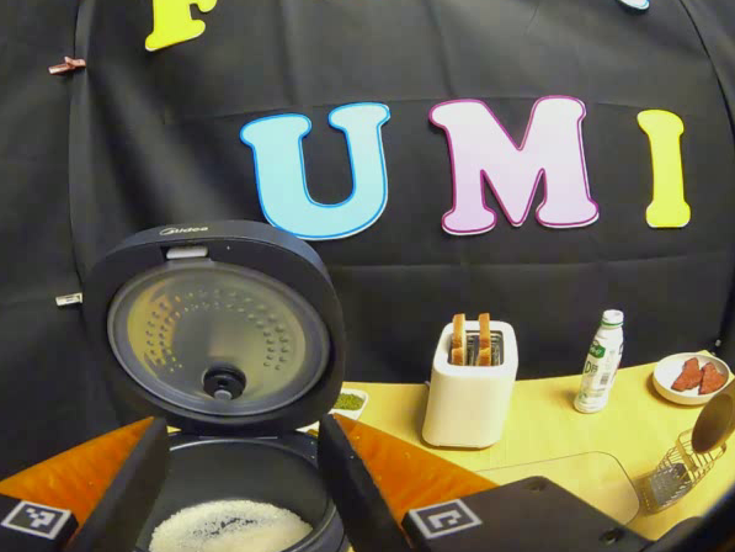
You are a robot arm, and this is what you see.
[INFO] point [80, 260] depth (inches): 32.4
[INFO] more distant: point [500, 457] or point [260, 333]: point [500, 457]
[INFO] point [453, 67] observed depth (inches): 28.3
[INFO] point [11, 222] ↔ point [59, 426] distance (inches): 24.2
